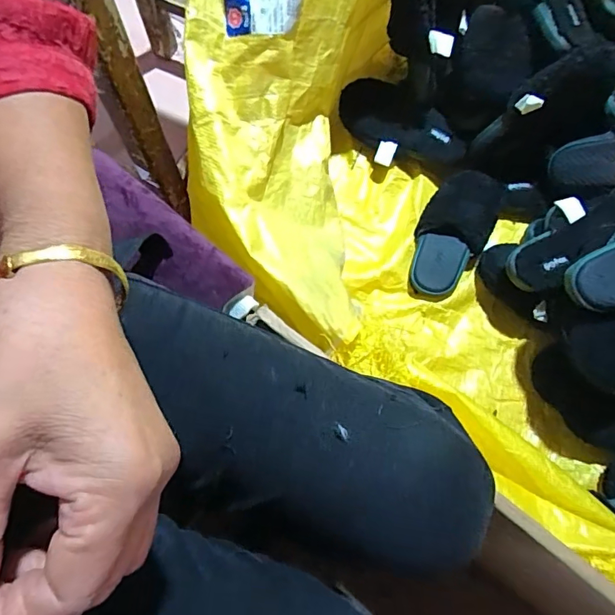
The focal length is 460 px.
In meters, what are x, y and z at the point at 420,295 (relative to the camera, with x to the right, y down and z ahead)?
(0.177, -0.018, 0.723)

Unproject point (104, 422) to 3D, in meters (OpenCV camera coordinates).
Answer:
(-0.064, 0.036, 0.146)

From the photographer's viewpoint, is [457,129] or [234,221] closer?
[234,221]

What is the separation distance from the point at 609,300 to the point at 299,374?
45.1 centimetres

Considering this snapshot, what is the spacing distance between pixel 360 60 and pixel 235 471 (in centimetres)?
73.0

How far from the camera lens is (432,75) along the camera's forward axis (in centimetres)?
71.7

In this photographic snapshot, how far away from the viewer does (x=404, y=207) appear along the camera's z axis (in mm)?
779

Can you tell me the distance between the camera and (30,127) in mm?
194

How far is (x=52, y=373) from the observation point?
0.144 m

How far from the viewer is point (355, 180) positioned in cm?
79.4

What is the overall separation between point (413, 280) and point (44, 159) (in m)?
0.612

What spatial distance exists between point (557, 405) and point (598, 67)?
1.479 ft

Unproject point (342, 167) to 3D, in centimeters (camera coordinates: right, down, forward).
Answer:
(6.2, -24.5, 80.8)

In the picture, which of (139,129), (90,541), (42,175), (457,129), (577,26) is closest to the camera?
(90,541)

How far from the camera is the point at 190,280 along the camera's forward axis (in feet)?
1.409

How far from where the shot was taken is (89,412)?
0.145 meters

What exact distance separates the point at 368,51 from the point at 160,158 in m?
0.416

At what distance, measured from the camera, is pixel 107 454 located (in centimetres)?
14.2

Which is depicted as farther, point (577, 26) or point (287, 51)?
point (577, 26)

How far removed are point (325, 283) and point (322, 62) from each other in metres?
0.265

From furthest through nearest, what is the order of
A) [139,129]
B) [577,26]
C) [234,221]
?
[577,26] → [139,129] → [234,221]

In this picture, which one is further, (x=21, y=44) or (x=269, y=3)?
(x=269, y=3)

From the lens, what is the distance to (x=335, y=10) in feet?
1.714
